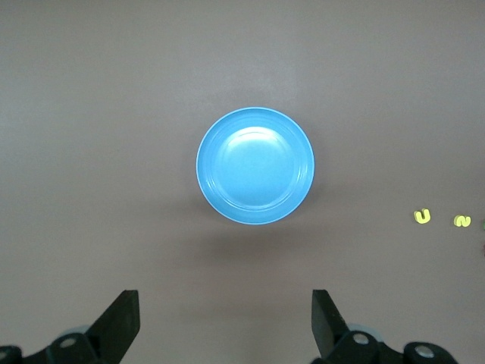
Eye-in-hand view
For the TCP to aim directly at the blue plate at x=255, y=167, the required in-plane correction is three centimetres to the right and six centimetres up.
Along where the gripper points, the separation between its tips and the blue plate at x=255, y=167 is thirty-five centimetres.
